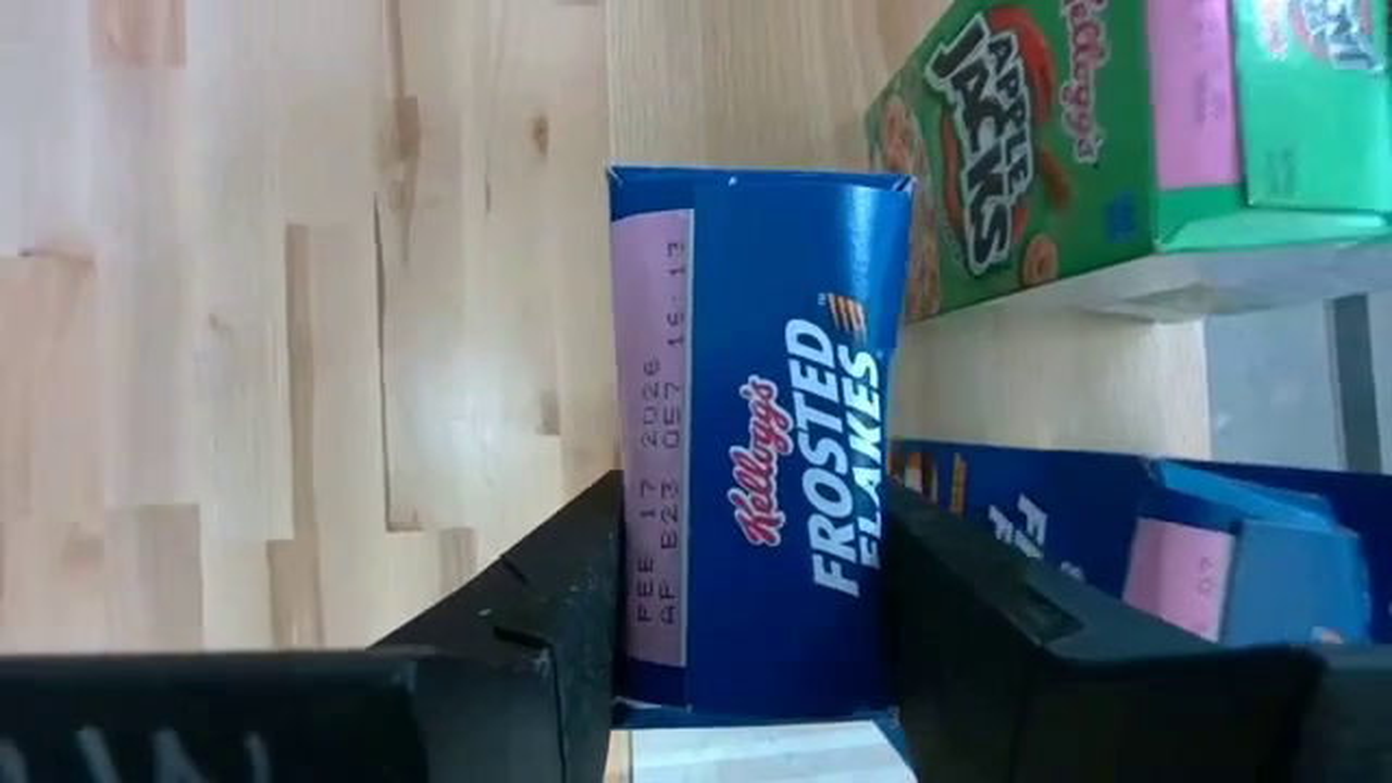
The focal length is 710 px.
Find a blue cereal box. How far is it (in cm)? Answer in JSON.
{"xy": [762, 253], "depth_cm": 8.7}
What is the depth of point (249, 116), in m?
0.35
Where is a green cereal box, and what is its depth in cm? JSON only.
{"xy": [1142, 140], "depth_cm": 10.9}
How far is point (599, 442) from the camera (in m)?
0.36
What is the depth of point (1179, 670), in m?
0.04
